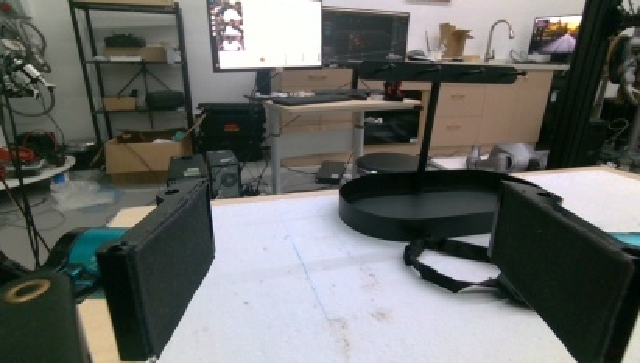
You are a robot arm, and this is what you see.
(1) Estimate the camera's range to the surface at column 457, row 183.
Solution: around 56 centimeters
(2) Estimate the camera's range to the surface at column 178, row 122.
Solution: around 293 centimeters
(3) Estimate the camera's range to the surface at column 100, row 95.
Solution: around 278 centimeters
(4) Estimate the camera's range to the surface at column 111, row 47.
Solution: around 258 centimeters
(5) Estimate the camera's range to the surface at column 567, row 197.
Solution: around 53 centimeters
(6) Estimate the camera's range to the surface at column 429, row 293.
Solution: around 30 centimeters
